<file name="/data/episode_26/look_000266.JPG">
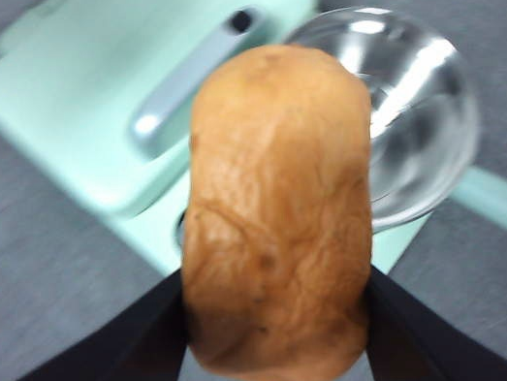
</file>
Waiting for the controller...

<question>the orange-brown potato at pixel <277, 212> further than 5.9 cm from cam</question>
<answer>Yes.</answer>
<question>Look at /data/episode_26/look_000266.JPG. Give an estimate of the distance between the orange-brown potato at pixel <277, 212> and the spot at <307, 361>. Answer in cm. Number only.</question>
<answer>3.5</answer>
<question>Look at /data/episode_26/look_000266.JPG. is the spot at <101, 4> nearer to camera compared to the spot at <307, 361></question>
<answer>No.</answer>
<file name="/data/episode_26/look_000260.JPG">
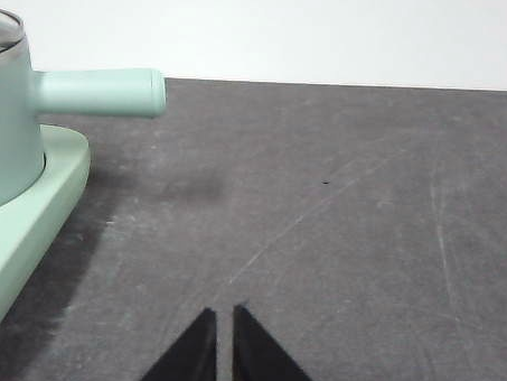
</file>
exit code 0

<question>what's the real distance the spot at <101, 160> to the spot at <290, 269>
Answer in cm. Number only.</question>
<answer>23.1</answer>
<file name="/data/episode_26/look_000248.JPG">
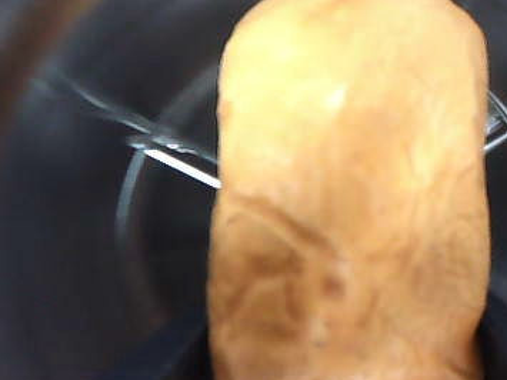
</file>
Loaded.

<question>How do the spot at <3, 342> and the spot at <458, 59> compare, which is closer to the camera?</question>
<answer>spot at <458, 59></answer>
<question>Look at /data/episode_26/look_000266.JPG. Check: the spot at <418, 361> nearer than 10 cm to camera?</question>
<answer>Yes.</answer>
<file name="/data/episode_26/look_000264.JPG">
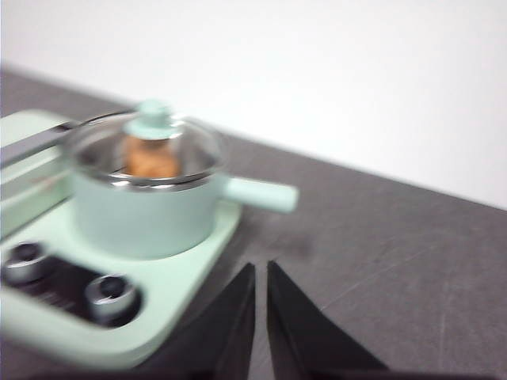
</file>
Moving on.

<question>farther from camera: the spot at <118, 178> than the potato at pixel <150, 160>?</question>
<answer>No.</answer>
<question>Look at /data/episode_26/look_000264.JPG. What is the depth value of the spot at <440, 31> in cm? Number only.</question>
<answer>60.7</answer>
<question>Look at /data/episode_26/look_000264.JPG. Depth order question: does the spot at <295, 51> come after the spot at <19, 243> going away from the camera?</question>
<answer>Yes.</answer>
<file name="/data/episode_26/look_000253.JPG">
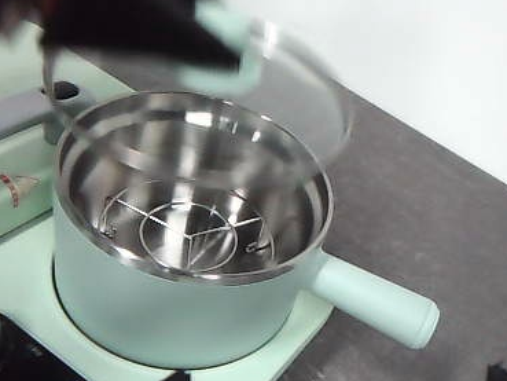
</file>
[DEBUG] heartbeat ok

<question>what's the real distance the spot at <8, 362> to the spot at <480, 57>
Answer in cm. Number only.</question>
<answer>53.7</answer>
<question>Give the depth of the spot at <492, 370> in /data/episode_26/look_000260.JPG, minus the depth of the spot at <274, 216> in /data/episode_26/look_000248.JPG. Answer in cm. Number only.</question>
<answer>18.6</answer>
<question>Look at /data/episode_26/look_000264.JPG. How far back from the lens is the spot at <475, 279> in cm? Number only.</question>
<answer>50.1</answer>
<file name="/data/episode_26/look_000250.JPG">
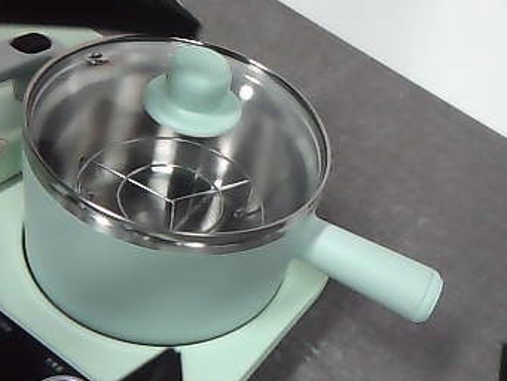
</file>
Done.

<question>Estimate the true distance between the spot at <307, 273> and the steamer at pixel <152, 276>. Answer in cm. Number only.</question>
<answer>12.9</answer>
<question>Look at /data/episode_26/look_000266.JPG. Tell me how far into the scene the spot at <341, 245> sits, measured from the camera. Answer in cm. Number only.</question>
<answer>10.1</answer>
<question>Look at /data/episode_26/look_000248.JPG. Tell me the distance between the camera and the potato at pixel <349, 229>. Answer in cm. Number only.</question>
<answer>9.3</answer>
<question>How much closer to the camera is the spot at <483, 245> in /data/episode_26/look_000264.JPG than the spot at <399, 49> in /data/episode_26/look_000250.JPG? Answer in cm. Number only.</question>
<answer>14.5</answer>
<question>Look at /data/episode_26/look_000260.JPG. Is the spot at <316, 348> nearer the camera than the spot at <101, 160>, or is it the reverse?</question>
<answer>spot at <316, 348></answer>
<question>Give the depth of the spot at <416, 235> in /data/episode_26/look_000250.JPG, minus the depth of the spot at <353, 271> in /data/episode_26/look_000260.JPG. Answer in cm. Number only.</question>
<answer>20.5</answer>
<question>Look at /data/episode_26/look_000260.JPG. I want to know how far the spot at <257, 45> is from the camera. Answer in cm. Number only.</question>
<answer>69.1</answer>
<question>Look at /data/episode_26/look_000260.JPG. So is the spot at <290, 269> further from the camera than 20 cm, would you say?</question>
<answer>Yes.</answer>
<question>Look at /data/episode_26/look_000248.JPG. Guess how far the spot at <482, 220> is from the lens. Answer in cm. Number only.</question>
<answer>10.1</answer>
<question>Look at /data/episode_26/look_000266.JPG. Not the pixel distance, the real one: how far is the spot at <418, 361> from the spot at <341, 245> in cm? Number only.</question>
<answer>3.0</answer>
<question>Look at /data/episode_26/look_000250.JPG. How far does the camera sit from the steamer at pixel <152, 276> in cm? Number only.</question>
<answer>32.6</answer>
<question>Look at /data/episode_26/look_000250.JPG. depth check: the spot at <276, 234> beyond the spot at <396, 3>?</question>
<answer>No.</answer>
